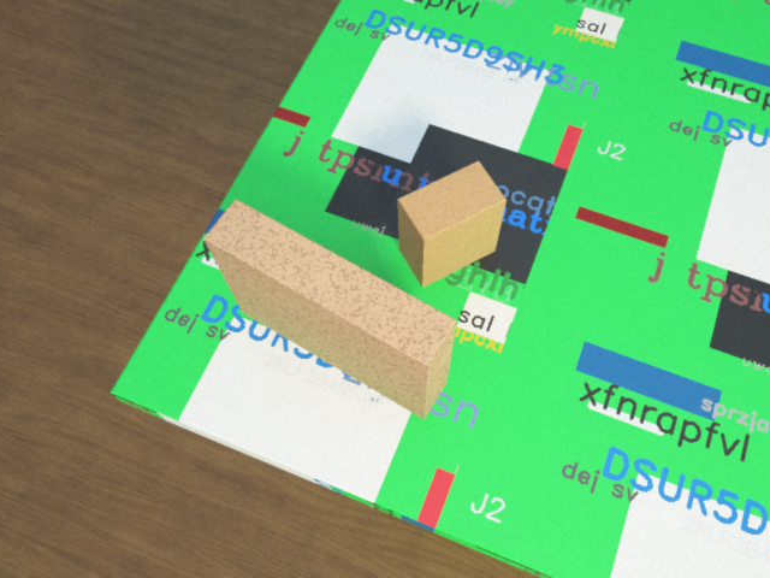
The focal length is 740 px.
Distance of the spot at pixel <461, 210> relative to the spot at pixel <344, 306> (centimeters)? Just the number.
13
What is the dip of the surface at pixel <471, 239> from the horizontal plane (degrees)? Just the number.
90
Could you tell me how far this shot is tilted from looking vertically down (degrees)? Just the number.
25
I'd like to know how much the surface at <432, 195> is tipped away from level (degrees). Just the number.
0
